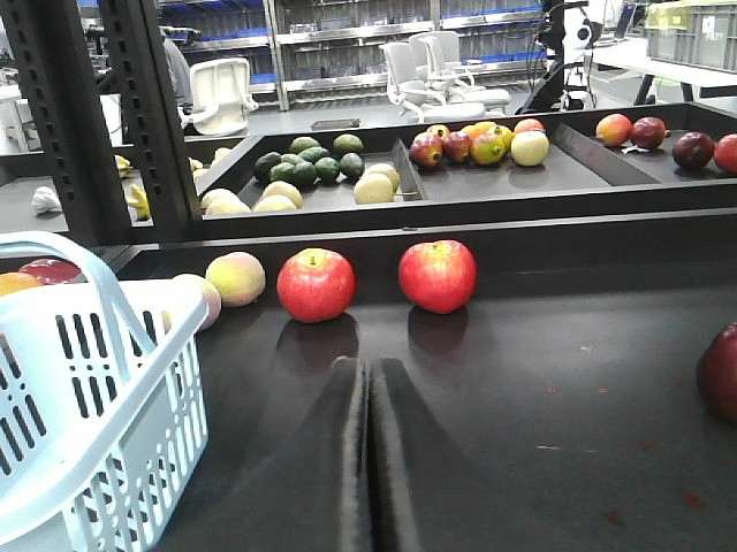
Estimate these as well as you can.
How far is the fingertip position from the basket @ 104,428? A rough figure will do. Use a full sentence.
From the fingertips, the distance to the basket @ 104,428 comes to 10 inches.
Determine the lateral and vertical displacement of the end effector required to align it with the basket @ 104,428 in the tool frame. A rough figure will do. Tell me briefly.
Shift 6 inches to the left and 5 inches down.
